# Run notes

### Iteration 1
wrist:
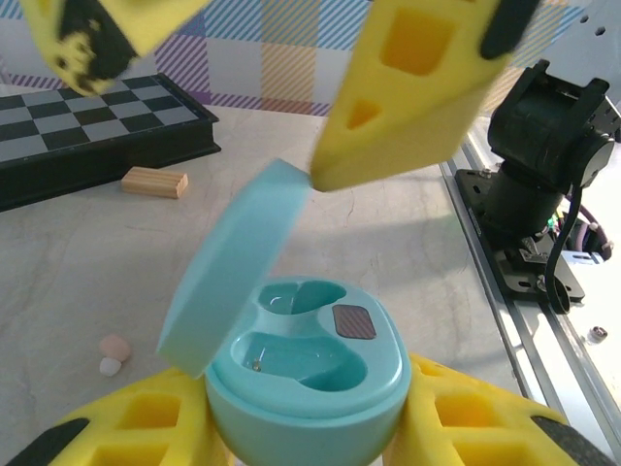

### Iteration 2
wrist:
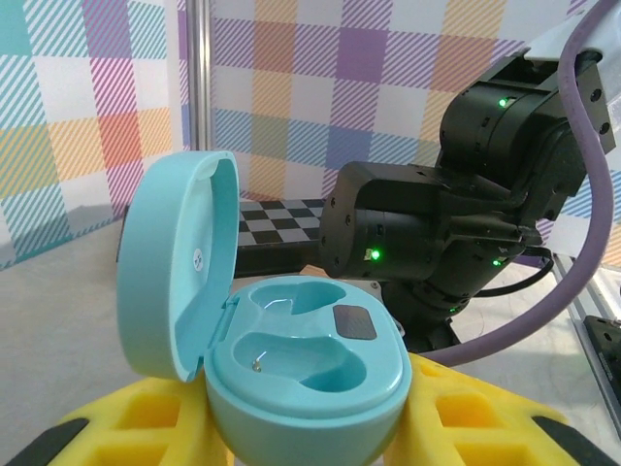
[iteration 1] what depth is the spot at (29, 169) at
36.0 cm
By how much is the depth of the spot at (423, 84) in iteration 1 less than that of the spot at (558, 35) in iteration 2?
16.3 cm
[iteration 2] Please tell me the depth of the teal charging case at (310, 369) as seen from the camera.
7.2 cm
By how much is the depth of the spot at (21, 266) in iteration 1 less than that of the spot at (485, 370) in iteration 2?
9.1 cm
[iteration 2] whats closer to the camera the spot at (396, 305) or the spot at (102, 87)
the spot at (396, 305)
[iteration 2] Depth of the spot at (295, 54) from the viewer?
73.6 cm
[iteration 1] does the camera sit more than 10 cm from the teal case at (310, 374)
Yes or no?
no
